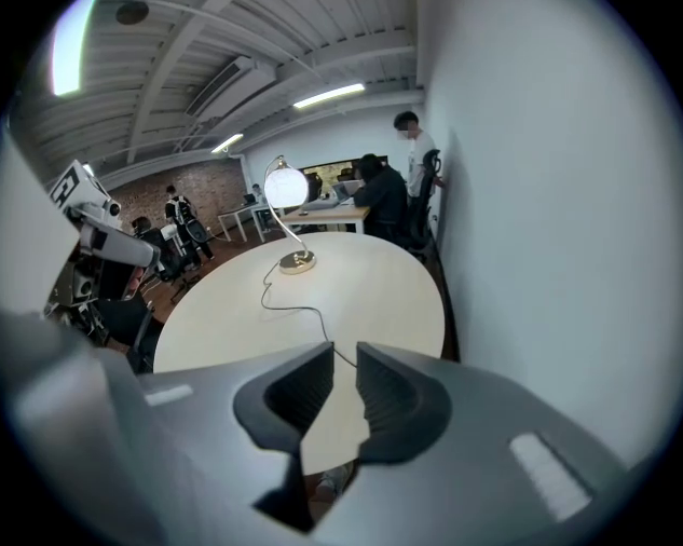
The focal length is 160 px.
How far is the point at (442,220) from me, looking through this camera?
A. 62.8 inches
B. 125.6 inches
A

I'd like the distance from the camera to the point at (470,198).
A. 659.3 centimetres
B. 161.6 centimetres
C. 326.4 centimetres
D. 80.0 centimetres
D

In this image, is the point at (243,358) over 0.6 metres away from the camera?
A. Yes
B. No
B

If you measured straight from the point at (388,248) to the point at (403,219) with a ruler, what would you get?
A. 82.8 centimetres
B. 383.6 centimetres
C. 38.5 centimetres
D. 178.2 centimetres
A

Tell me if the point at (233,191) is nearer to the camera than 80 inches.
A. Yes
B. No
B

